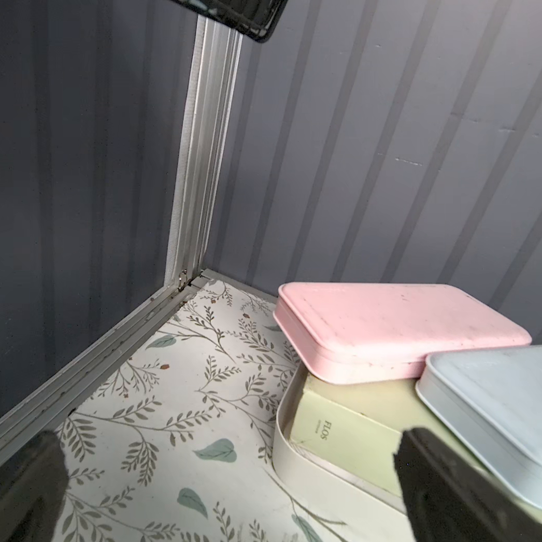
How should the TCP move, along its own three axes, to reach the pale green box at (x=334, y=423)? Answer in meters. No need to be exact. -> Right: 0.07 metres, down: 0.10 metres and forward: 0.08 metres.
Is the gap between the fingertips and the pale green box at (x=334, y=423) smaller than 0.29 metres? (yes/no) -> Yes.
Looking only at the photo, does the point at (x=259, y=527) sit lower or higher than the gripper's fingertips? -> Lower.
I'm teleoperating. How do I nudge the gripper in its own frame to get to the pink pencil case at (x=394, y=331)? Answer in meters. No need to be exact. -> Right: 0.12 metres, down: 0.07 metres and forward: 0.13 metres.
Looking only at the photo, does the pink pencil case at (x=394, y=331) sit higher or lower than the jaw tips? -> Higher.
